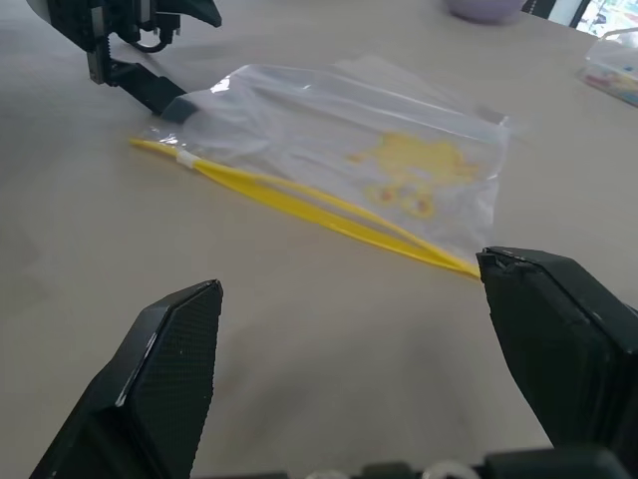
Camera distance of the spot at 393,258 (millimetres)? 186
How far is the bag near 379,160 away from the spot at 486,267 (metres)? 0.152
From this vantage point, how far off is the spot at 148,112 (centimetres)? 25.0
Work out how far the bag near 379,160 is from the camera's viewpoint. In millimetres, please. 238
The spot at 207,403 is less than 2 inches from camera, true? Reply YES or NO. NO
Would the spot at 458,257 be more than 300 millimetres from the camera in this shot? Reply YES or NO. NO
